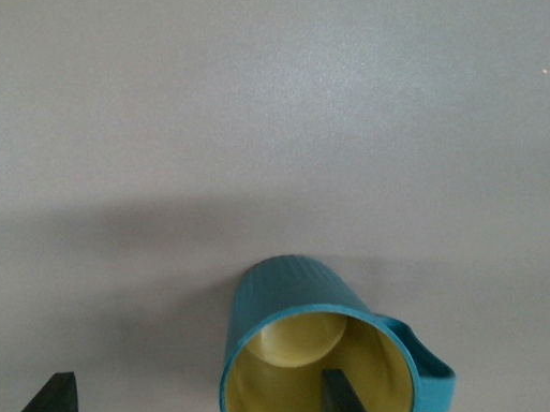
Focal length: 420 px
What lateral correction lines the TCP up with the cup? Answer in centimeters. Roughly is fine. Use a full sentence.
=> Compared with the fingertips, the cup sits off to the side by 6 centimeters right.
